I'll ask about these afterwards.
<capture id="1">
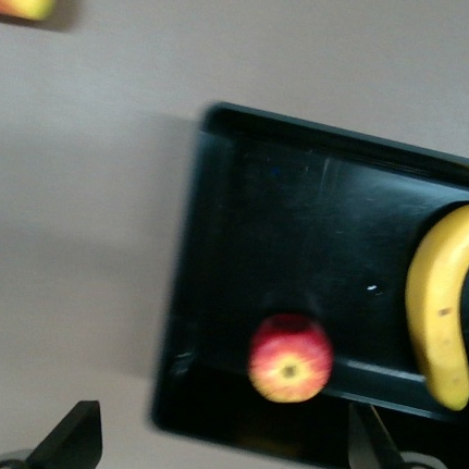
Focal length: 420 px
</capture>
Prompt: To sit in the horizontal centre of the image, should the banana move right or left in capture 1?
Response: left

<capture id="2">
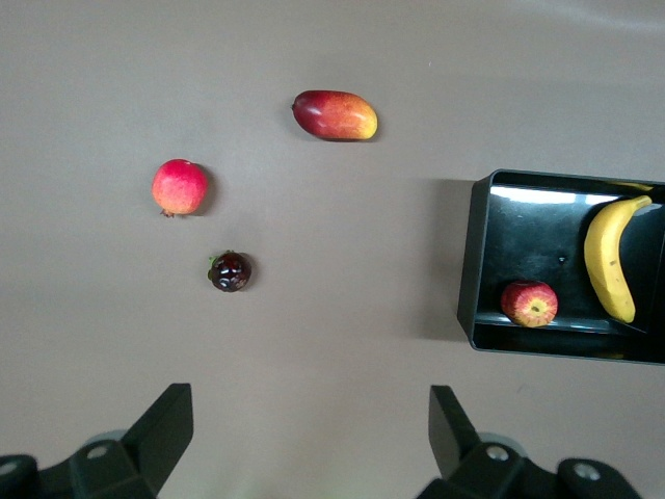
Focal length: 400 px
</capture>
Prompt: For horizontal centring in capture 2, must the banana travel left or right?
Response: left

